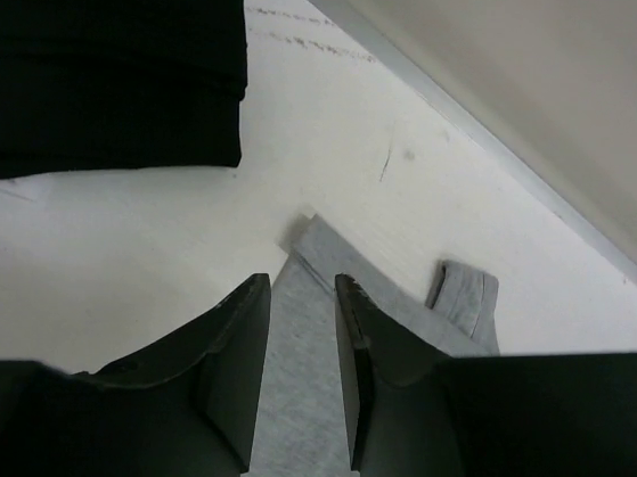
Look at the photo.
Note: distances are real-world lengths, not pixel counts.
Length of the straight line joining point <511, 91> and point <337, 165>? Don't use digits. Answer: Fourteen centimetres.
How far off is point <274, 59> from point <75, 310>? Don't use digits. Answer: Eighteen centimetres.
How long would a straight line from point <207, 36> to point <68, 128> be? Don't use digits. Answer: Eight centimetres.
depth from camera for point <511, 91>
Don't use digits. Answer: Thirty-one centimetres.
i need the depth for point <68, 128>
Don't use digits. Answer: Nineteen centimetres.
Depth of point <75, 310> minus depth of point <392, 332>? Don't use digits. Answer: Eleven centimetres.
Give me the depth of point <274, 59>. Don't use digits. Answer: Twenty-seven centimetres.
